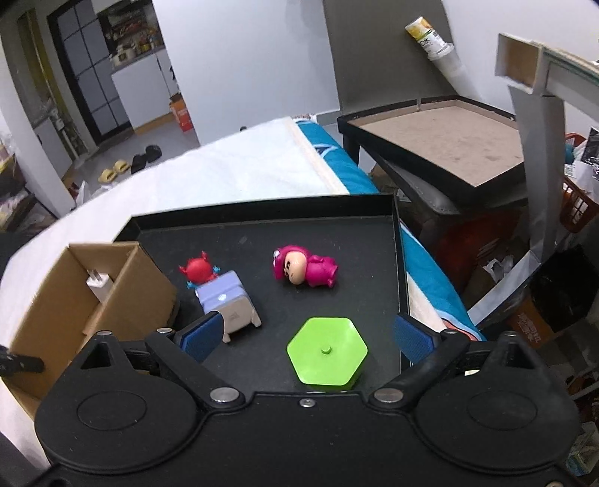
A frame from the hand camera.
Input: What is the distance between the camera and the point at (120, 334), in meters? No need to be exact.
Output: About 0.19 meters.
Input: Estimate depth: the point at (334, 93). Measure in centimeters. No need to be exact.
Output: Somewhere near 141 centimeters.
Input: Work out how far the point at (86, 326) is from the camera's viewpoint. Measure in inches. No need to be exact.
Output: Roughly 10 inches.
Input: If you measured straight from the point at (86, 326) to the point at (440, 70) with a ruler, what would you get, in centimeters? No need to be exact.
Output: I get 91 centimeters.
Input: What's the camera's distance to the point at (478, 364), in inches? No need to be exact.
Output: Somewhere near 3 inches.
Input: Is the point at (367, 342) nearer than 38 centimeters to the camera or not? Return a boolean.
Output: True
